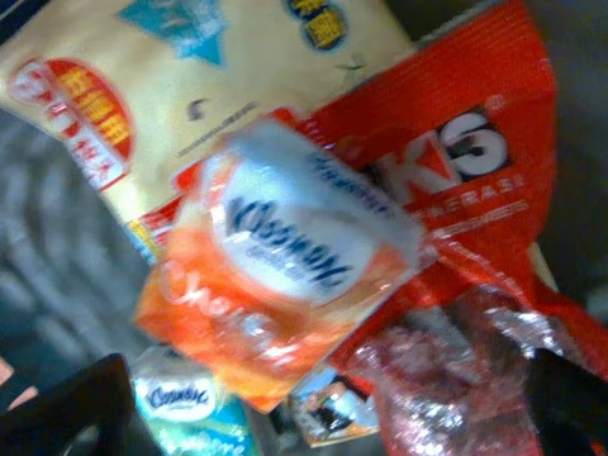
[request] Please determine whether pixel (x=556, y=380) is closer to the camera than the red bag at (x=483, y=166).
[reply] Yes.
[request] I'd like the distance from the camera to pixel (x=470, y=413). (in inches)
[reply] 5.2
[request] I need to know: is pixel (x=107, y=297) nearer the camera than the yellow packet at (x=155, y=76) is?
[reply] No.
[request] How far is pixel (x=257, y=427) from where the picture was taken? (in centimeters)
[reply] 18.9
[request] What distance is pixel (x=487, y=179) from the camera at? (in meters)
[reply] 0.109
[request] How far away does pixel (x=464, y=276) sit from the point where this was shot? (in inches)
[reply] 4.6
